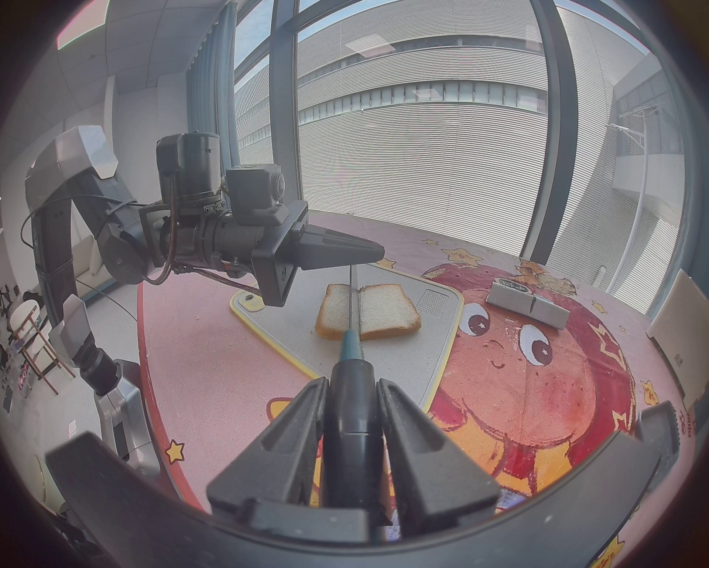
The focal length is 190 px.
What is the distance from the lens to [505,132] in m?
0.479

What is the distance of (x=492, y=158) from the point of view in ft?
1.844

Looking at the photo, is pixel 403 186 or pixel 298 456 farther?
pixel 403 186

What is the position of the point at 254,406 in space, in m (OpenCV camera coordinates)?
(-0.075, 0.093, 0.121)

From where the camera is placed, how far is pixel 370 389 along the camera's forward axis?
0.076m

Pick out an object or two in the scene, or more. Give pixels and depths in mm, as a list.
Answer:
- toasted bread slice (368,311): 200 mm
- knife (350,348): 96 mm

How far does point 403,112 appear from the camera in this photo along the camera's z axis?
0.668 metres

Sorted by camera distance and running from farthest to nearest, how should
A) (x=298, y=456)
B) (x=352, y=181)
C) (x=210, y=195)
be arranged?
(x=352, y=181)
(x=210, y=195)
(x=298, y=456)

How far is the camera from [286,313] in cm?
20.8

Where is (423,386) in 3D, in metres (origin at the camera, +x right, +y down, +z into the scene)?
(0.054, 0.080, 0.136)

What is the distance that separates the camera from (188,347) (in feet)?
0.531

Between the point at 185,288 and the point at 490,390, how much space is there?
42.1cm

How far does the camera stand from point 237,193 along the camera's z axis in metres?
0.120

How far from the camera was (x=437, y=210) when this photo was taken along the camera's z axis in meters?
0.811

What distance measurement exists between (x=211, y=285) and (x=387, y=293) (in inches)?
10.55

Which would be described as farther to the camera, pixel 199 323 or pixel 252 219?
pixel 199 323

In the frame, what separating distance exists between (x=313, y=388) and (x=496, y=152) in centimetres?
91.5

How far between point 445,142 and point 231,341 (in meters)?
0.947
